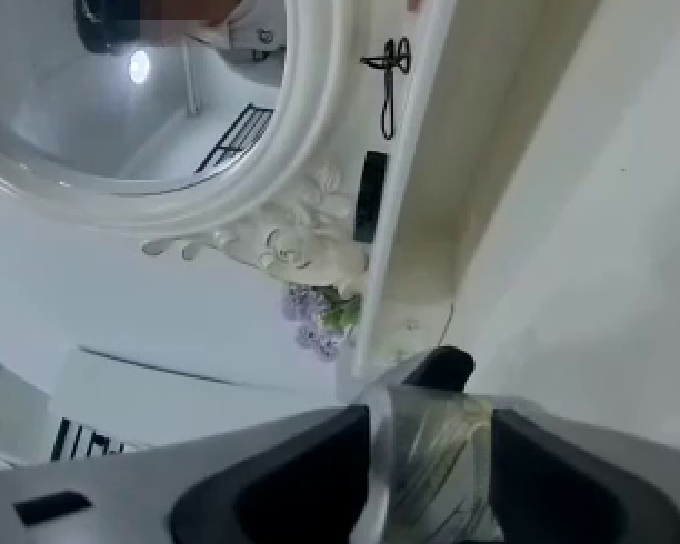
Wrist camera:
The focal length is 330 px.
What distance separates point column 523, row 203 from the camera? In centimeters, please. 19.3
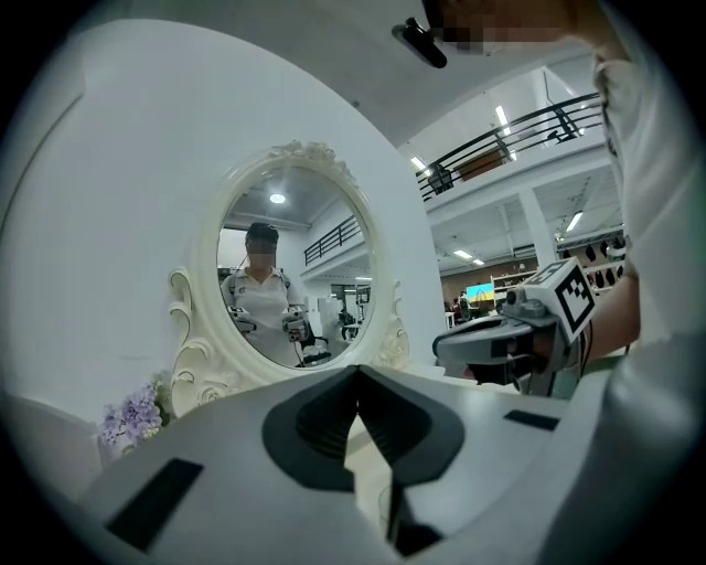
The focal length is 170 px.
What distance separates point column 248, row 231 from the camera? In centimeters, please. 33.8
